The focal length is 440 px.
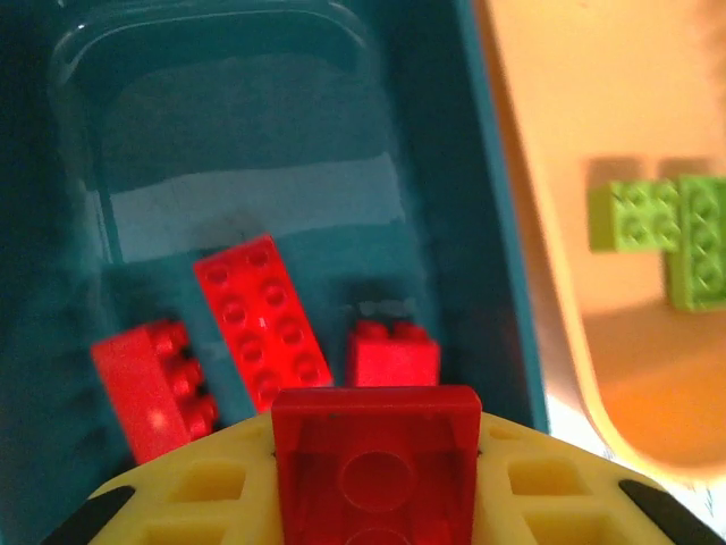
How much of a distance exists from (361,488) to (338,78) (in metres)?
0.17

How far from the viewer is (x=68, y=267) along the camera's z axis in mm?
171

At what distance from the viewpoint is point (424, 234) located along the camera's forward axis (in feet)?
0.63

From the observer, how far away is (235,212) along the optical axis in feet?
0.61

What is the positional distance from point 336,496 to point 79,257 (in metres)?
0.16

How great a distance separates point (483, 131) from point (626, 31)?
0.14 m

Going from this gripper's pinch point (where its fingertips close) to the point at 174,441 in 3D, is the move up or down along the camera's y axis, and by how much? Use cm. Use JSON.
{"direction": "down", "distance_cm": 2.4}

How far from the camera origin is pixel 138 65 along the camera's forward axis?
17.9cm

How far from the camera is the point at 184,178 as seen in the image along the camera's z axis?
18.3cm

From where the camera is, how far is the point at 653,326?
0.722 ft

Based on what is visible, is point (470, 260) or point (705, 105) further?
point (705, 105)

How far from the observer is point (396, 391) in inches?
2.66

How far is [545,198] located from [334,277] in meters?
0.09

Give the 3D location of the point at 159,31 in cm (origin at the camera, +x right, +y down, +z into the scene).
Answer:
(-8.5, -9.9, 18.0)

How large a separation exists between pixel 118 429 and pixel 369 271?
0.12m

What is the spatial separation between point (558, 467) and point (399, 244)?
0.14 m

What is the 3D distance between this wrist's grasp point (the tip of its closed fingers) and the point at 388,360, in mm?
72

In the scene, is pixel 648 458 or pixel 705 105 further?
pixel 705 105

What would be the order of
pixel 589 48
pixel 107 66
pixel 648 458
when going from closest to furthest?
pixel 648 458
pixel 107 66
pixel 589 48

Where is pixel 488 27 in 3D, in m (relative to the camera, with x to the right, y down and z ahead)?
(0.039, -0.079, 0.141)

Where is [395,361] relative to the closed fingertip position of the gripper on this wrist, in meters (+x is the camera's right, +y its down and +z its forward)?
(0.009, -0.001, 0.072)

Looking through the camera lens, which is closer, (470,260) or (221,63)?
(470,260)

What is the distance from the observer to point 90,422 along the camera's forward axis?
0.17m

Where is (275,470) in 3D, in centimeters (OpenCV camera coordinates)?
(-1.4, 3.0, 6.7)

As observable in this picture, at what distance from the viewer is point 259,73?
7.39 inches

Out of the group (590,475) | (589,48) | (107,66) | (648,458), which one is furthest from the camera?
(589,48)

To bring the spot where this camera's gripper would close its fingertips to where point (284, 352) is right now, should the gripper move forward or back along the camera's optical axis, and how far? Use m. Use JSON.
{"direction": "forward", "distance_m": 0.076}
